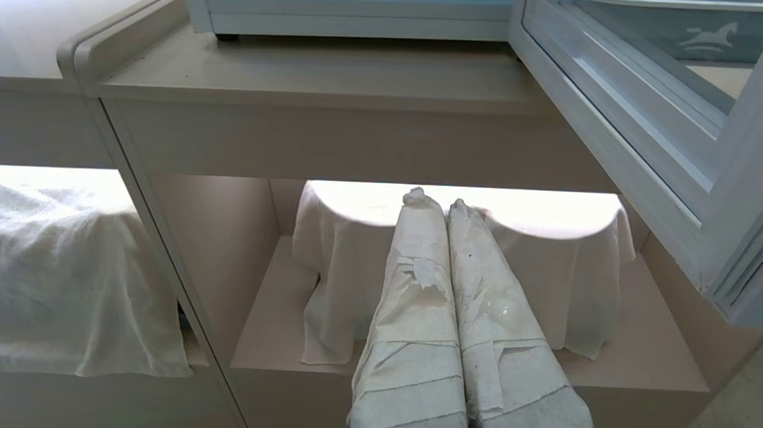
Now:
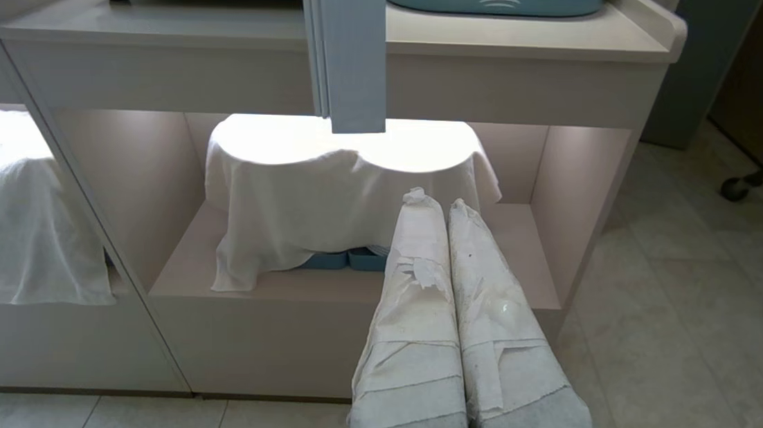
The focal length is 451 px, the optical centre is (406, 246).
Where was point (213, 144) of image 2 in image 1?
[309, 198]
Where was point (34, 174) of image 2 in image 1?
[106, 231]
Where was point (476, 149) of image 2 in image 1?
[618, 204]
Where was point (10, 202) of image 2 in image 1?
[77, 261]
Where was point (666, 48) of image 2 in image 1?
out of view
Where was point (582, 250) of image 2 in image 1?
[758, 333]
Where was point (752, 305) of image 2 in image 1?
out of view
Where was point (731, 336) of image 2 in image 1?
out of view
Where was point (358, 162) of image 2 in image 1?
[487, 224]
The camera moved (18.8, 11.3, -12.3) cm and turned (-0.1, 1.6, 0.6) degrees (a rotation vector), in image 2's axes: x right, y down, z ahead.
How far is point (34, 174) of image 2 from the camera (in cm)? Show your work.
In image 1: (106, 231)
Lens distortion: small
With the camera's turn undone = (106, 231) rotated by (0.1, -1.6, -0.6) degrees = (87, 233)
Parallax in y = 233 - 174 = 59 px
Pixels from centre = 233 - 246 = -13 px
Depth = (focal length × move down - pixels from centre × move ahead) / parallax = (451 × 11.3 - (-13) × (-12.3)) / 59 = (5096.3 - 159.9) / 59 = 4936.4 / 59 = 83.7 cm
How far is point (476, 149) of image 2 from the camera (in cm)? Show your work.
In image 1: (618, 204)
Lens distortion: small
With the camera's turn undone = (618, 204) rotated by (0.1, -1.6, -0.6) degrees = (602, 202)
Parallax in x = 602 - 476 = 126 px
Pixels from centre = 602 - 406 = 196 px
Depth = (focal length × move right - pixels from centre × move ahead) / parallax = (451 × 18.8 - 196 × (-12.3)) / 126 = (8478.8 - (-2410.8)) / 126 = 10889.6 / 126 = 86.4 cm
